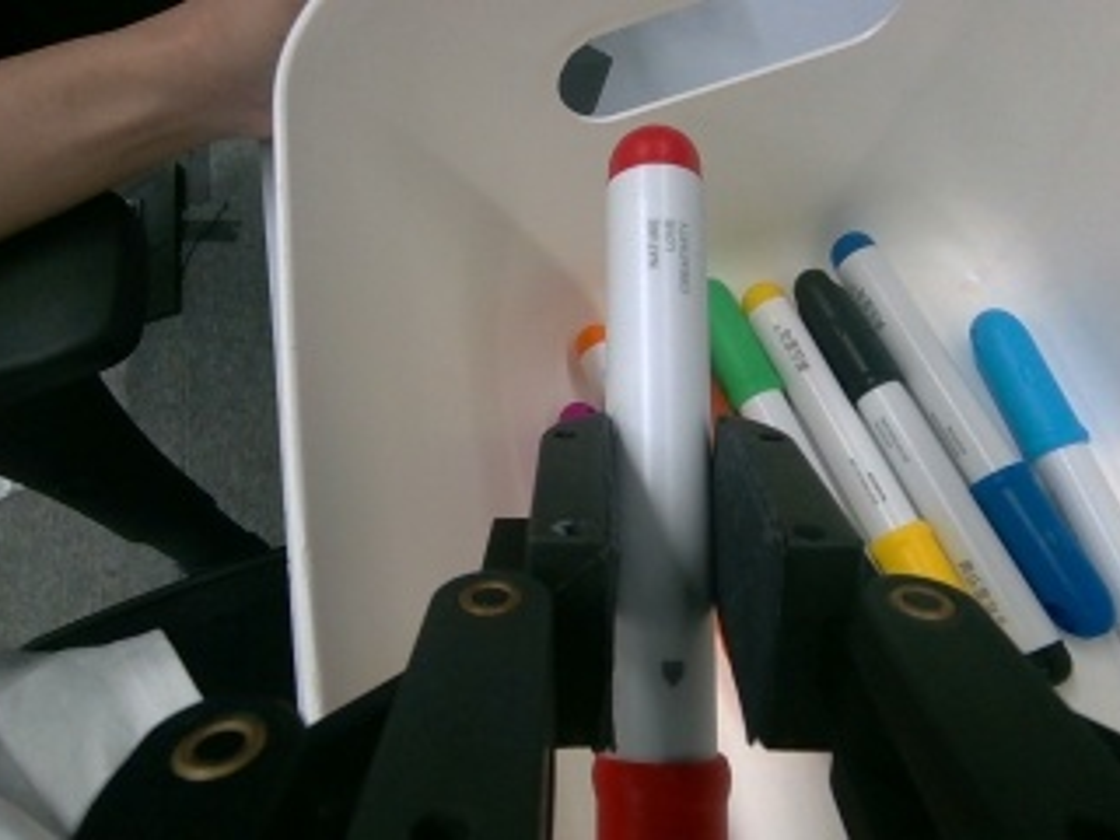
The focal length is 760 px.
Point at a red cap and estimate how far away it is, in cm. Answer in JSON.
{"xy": [659, 799], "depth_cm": 9.1}
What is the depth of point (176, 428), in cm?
111.0
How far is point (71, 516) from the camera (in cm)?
108.5
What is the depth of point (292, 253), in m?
0.118
